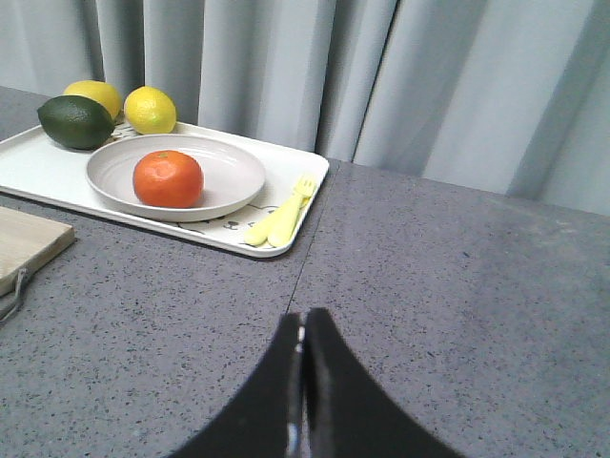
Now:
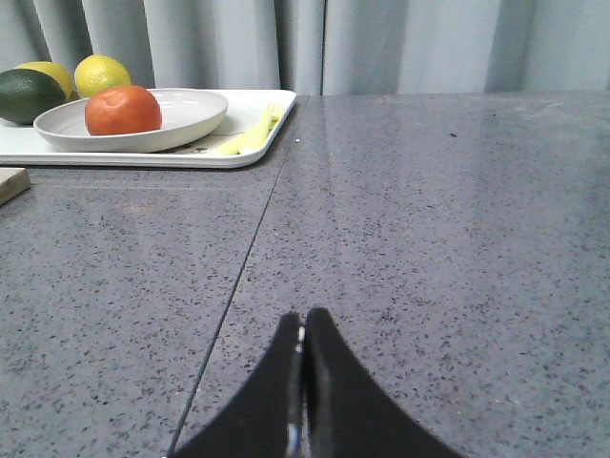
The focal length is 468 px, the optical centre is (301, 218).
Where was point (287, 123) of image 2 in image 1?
[315, 201]
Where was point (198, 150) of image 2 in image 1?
[230, 224]
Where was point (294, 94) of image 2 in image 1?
[327, 163]
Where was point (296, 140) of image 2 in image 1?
[321, 228]
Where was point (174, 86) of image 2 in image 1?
[215, 127]
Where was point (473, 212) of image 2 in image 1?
[466, 370]
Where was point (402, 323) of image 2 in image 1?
out of view
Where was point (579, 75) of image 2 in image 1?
[598, 199]
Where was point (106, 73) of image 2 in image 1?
[155, 110]
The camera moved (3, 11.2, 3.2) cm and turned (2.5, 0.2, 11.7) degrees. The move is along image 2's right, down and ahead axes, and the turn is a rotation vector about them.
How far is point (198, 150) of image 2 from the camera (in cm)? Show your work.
Match in image 1: (230, 224)
Lens distortion: small
Without the rotation = (230, 224) rotated by (-2.5, -0.2, -11.7) degrees = (233, 259)
Parallax in y = 259 − 150 = 109 px
Pixels from centre = 259 − 218 = 41 px
Depth = (focal length × move down − pixels from centre × move ahead) ÷ parallax = (468 × 11.2 − 41 × 3.2) ÷ 109 = (5241.6 − 131.2) ÷ 109 = 5110.4 ÷ 109 = 46.9 cm
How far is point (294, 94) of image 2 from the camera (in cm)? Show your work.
Match in image 1: (327, 163)
Lens distortion: small
Without the rotation = (327, 163) rotated by (-2.5, -0.2, -11.7) degrees = (316, 180)
Parallax in y = 180 − 94 = 86 px
Pixels from centre = 180 − 218 = -38 px
Depth = (focal length × move down − pixels from centre × move ahead) ÷ parallax = (468 × 11.2 − (-38) × 3.2) ÷ 86 = (5241.6 − (-121.6)) ÷ 86 = 5363.2 ÷ 86 = 62.4 cm
